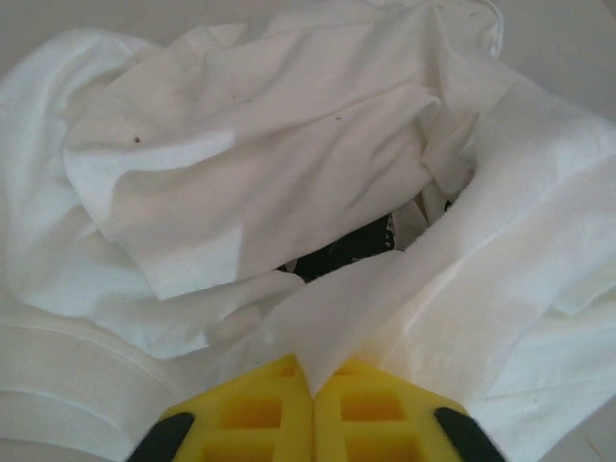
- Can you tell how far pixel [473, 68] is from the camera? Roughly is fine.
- Somewhere near 20 centimeters.
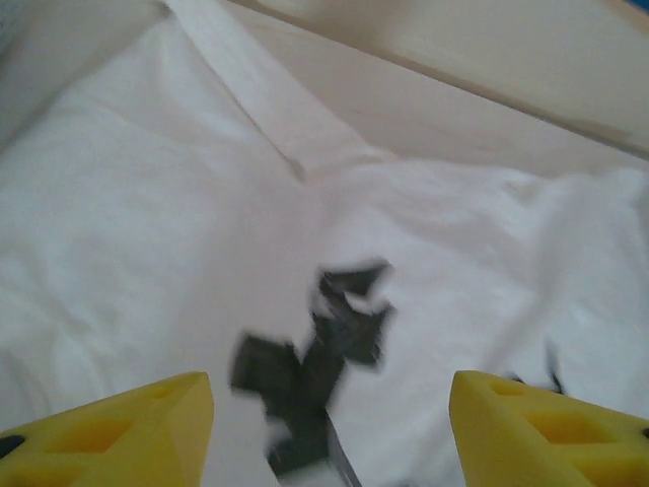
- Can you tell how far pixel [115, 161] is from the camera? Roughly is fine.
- Somewhere near 25 centimeters.
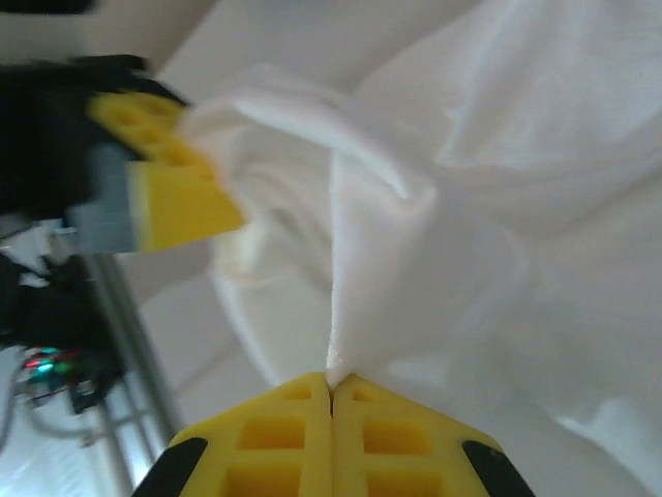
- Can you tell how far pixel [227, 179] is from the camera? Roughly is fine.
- Somewhere near 14 centimeters.
